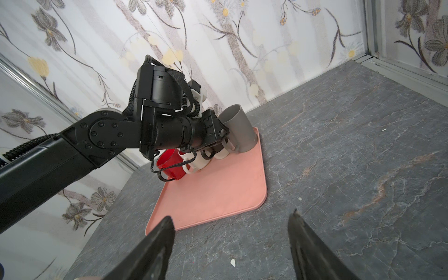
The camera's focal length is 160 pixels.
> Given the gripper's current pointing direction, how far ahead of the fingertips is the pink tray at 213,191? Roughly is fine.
26 cm
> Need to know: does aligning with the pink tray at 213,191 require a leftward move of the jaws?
yes
